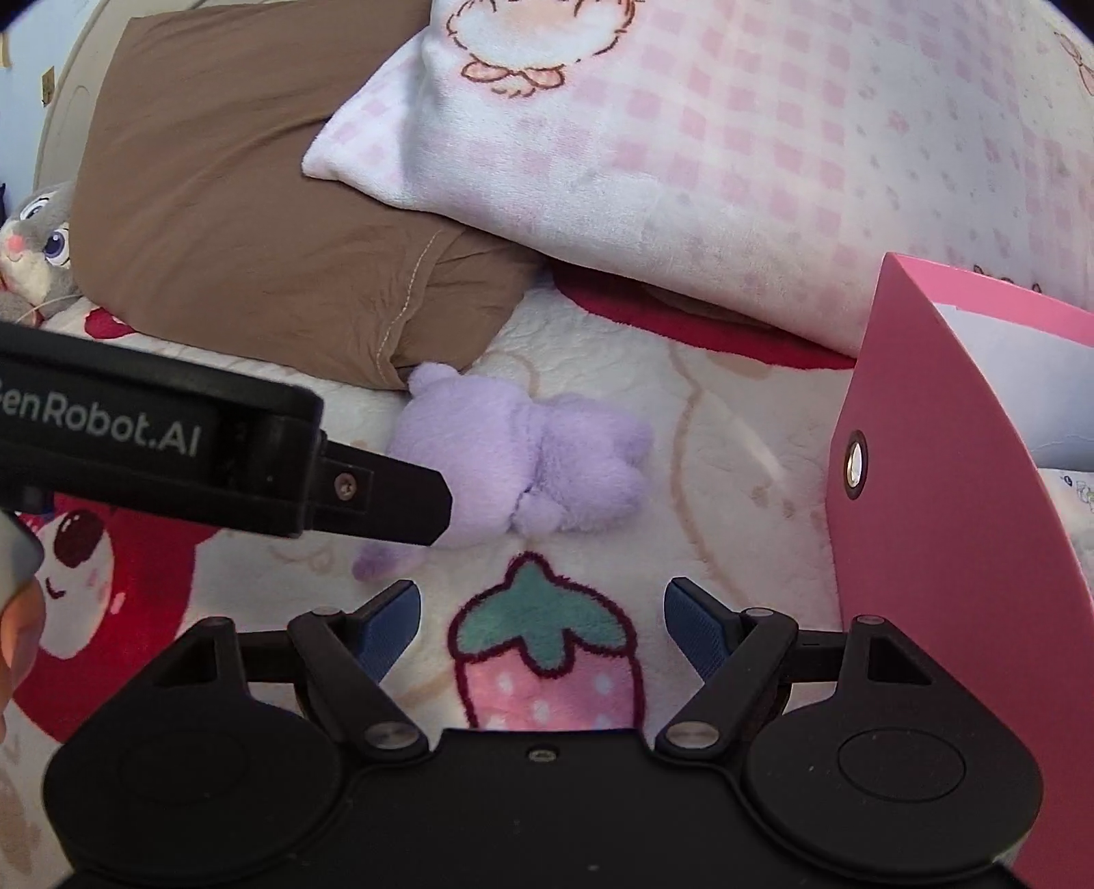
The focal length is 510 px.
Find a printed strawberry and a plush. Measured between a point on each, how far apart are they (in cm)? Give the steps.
Printed strawberry: at (541, 649), depth ≈ 15.7 cm
Plush: at (530, 467), depth ≈ 17.5 cm
Offset across the image ≈ 5.9 cm
Depth offset = 17.5 − 15.7 = 1.8 cm
Straight-line distance = √(offset across the image² + depth offset²) = √(5.9² + 1.8²) = 6.2 cm
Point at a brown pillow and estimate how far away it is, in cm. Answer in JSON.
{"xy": [203, 236], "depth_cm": 27.1}
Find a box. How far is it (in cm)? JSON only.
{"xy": [970, 390], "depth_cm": 8.6}
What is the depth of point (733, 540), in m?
0.178
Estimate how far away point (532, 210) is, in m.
0.214
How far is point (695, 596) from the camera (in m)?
0.120
